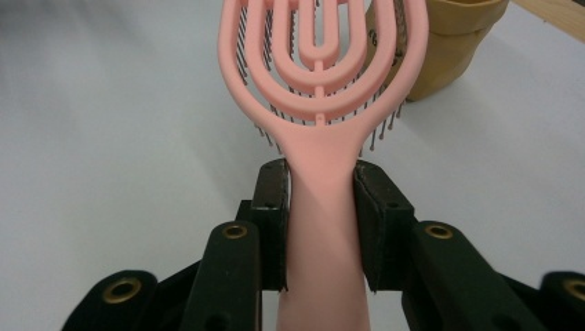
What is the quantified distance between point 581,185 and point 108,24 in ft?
1.265

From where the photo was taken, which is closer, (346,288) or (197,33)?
(346,288)

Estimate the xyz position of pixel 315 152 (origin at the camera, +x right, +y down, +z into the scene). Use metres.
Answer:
(0.006, -0.003, 0.081)

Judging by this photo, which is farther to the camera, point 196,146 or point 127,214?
point 196,146

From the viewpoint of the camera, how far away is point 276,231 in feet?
0.210

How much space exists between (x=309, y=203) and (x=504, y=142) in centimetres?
19.6

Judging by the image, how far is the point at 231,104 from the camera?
0.223 metres

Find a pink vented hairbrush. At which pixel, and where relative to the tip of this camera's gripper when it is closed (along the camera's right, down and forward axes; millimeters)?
(320, 83), offset (-1, -29, -29)

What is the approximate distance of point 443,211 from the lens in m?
0.182

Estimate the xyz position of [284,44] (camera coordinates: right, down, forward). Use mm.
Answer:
(-2, -36, 90)

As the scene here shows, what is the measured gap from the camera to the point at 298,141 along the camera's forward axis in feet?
0.269

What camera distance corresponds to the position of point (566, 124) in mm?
216

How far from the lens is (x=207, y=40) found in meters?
0.258

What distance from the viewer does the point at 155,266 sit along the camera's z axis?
165 millimetres

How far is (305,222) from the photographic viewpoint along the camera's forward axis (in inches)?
2.95

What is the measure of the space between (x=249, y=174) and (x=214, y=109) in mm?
61

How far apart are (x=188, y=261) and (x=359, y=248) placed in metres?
0.123

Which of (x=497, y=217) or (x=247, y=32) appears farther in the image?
(x=497, y=217)
